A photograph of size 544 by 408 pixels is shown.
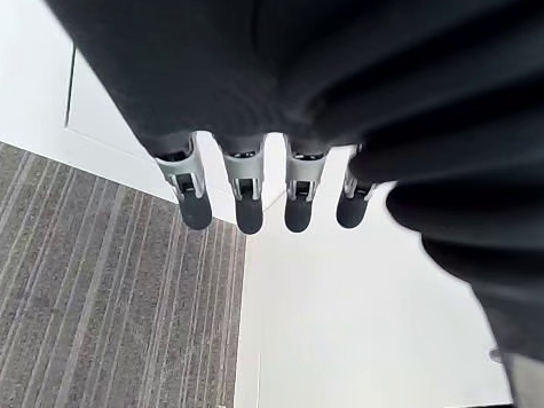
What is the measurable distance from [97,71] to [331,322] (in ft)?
1.362

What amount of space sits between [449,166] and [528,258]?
0.076 feet

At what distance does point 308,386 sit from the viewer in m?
0.433

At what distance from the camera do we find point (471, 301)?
281 mm

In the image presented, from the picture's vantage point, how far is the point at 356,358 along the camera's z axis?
0.374m

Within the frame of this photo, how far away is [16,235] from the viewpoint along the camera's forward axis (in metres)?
0.536

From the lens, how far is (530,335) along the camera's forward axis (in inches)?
2.79

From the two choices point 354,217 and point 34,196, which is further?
point 34,196

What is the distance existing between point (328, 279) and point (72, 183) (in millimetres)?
468

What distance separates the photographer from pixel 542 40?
0.047 m

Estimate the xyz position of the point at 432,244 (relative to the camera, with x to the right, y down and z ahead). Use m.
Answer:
(0.038, 0.010, 0.081)

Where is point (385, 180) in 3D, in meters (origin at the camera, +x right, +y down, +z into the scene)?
(0.026, -0.006, 0.080)

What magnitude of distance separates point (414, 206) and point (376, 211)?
360 millimetres

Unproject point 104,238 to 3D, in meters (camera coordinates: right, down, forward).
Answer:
(-0.289, 0.060, 0.608)

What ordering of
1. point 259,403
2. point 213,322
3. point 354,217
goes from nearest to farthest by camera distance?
1. point 354,217
2. point 259,403
3. point 213,322

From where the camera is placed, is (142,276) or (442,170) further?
(142,276)

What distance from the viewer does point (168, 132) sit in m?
0.094

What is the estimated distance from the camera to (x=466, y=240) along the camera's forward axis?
2.69 inches

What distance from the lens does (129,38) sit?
0.214 ft

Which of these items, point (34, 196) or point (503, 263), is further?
point (34, 196)

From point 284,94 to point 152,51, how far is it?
2.6cm

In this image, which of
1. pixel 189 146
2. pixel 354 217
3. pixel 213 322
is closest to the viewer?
pixel 189 146

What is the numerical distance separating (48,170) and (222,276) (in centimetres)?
35.3
